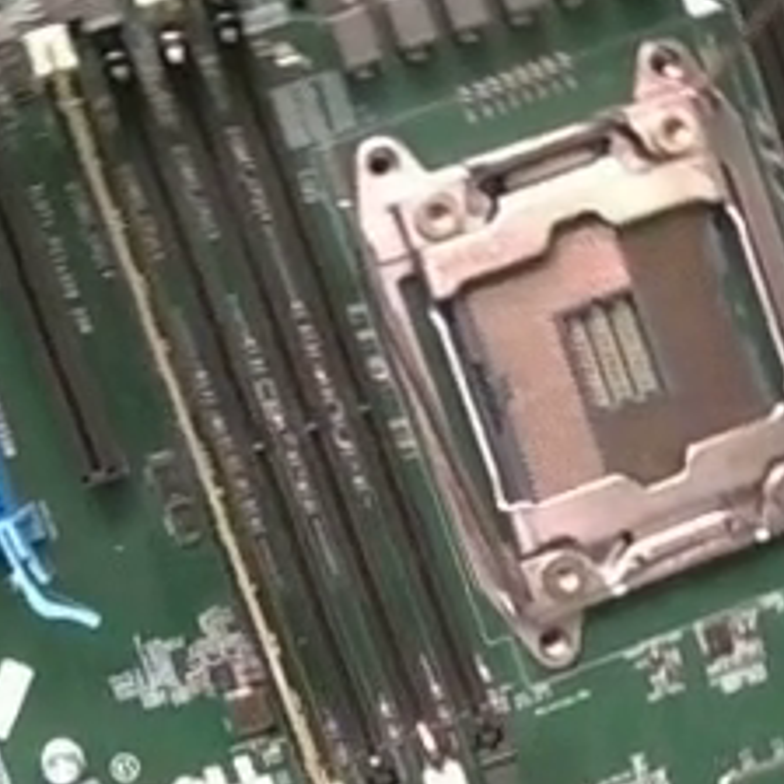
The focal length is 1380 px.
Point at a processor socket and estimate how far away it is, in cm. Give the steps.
Pixel: (600, 320)
Opposite edges: (529, 141), (686, 568)
Apparent size = sqrt((686 - 529)**2 + (568 - 141)**2) = 455 px
True size ~ 8.3 cm
Distance from the camera = focal length * true size / apparent size = 1380 * 8.3 / 455 = 25.2 cm
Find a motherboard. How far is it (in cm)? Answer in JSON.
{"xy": [239, 274], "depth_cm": 24.8}
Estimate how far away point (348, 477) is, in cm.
25.1
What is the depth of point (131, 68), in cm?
24.2
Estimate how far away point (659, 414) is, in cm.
25.6
